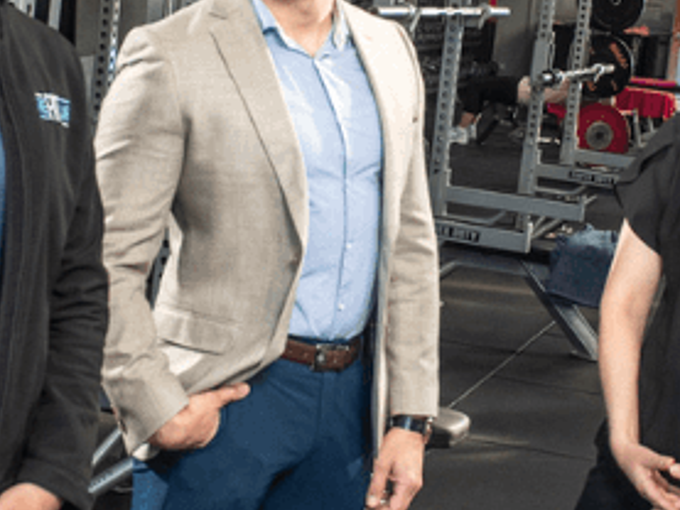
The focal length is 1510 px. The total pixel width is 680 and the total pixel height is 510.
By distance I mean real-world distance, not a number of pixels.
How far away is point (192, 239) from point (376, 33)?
16.0 inches

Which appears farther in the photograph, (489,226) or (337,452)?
(489,226)

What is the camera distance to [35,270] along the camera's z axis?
1533 mm

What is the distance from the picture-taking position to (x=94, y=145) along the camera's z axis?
1841 millimetres

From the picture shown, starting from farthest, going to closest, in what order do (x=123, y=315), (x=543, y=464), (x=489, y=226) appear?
(x=489, y=226)
(x=543, y=464)
(x=123, y=315)

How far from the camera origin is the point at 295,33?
203 cm

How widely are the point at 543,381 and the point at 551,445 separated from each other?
2.84 feet

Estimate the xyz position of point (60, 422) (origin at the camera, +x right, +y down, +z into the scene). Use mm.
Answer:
(-291, 175, 1597)

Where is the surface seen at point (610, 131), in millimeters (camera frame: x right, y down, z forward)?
(2065, -948, 11440)

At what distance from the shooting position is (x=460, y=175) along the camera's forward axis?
1139 cm

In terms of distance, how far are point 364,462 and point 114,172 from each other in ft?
1.75

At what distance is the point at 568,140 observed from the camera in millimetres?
10034

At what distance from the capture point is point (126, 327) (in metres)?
1.91

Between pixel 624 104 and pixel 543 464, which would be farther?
pixel 624 104

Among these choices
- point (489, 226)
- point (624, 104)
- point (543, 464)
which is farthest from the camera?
point (624, 104)

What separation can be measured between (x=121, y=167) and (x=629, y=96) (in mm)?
9980

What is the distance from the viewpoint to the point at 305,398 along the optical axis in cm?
201

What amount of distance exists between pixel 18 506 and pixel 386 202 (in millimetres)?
730

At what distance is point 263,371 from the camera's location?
200 cm

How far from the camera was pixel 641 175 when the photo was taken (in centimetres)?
201

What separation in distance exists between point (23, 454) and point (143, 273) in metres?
0.41

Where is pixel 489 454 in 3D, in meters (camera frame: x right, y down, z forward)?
(0.48, 0.64, 4.83)

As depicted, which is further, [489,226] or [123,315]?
[489,226]
